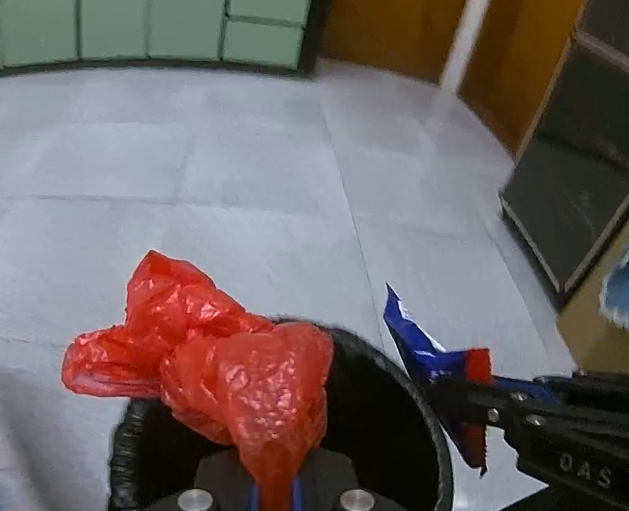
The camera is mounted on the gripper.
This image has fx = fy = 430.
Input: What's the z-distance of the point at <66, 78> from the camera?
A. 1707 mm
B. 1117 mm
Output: A.
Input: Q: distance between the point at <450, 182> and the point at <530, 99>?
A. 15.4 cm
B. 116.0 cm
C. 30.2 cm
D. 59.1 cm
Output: B.
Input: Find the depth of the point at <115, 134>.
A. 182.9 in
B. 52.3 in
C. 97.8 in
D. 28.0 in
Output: B.
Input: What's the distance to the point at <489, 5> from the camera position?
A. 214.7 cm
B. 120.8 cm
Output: A.
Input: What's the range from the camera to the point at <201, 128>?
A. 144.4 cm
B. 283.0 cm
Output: A.
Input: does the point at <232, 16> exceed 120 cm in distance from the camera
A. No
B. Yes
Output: B.
